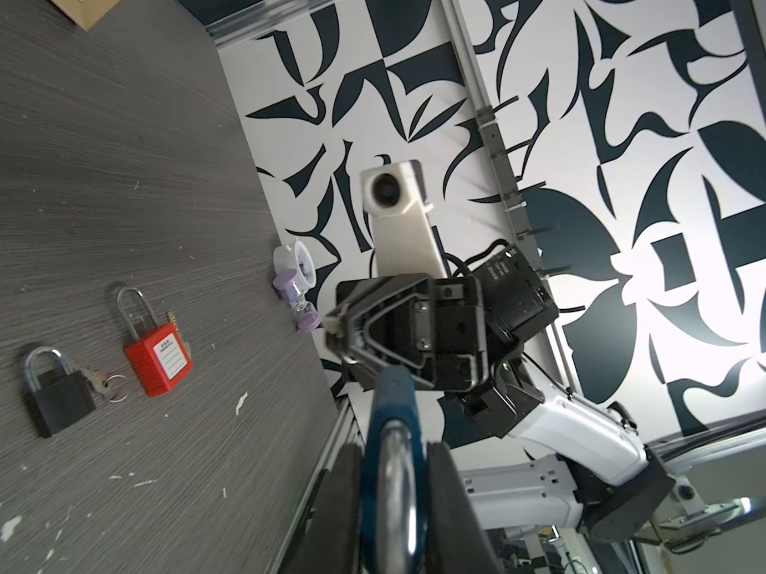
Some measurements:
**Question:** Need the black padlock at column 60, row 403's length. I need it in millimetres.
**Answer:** 52 millimetres

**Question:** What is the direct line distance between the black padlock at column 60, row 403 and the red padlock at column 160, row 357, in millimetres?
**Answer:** 78 millimetres

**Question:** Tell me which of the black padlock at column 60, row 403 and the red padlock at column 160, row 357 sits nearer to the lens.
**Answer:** The black padlock

